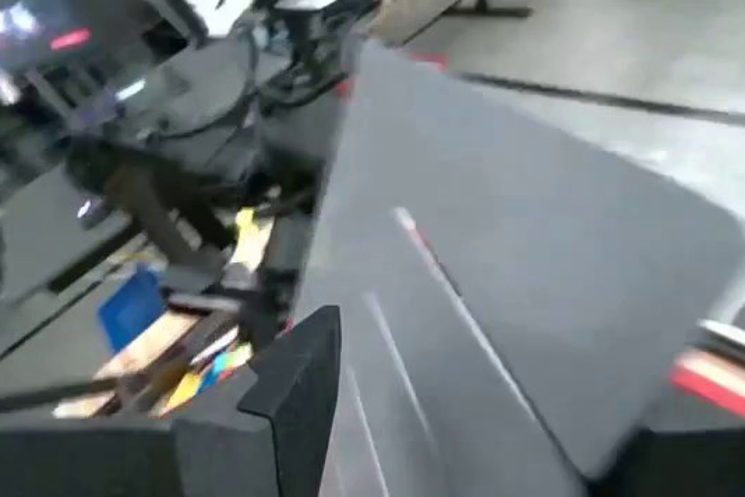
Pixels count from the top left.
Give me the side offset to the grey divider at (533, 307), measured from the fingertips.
15 millimetres right
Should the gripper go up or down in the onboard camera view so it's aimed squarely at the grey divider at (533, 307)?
up
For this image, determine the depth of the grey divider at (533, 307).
~76 millimetres
